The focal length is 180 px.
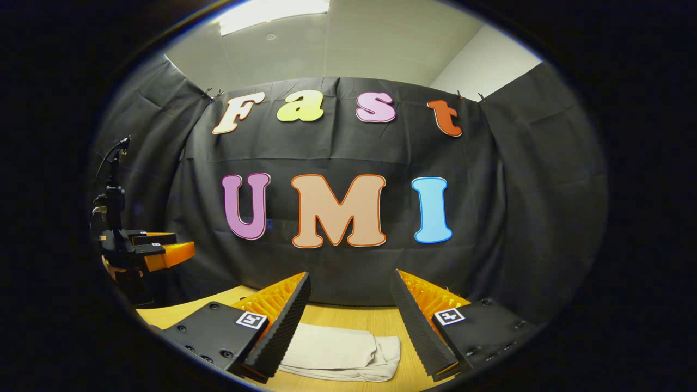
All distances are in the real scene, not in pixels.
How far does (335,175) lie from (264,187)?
29.7cm

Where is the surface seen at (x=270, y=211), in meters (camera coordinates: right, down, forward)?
(-0.316, 0.051, 0.646)

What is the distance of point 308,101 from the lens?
0.697 meters

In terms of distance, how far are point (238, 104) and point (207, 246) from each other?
89.9 cm

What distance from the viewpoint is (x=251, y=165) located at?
0.665 meters

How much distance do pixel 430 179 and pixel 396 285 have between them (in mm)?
625

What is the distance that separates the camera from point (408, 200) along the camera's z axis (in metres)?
0.654

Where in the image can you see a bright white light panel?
[272,13]

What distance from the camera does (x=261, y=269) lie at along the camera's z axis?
0.644m

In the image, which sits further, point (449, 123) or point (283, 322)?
point (449, 123)

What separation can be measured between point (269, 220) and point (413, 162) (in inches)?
25.09

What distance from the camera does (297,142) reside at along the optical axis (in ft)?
2.211

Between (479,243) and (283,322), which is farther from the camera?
(479,243)

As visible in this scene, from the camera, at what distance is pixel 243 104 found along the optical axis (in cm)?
71.1

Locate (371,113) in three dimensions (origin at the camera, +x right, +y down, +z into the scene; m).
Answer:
(0.098, -0.442, 0.690)

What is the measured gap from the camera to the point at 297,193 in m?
0.653

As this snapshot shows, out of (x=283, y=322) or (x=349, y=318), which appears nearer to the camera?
(x=283, y=322)

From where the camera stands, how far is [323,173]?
0.654m
